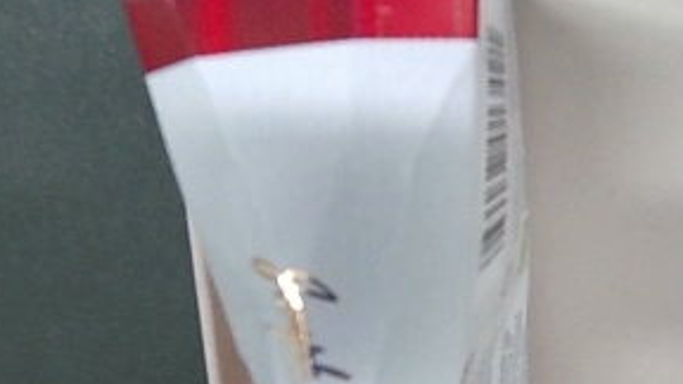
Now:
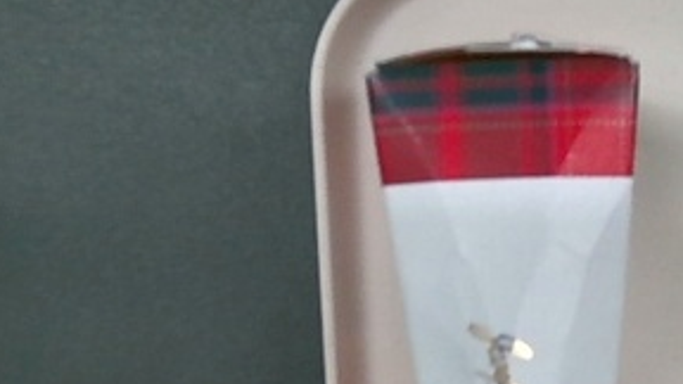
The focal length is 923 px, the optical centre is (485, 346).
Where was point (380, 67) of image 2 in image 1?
moved
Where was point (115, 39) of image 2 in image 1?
out of view
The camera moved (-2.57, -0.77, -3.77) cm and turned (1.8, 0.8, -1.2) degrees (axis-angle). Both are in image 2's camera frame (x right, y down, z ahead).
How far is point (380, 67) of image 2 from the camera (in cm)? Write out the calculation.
In image 1: it moved, so can't triangulate
Depth by eye ~ 13.0 cm
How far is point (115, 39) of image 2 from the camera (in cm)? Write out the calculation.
In image 1: out of view, so can't triangulate
Depth by eye ~ 23.4 cm
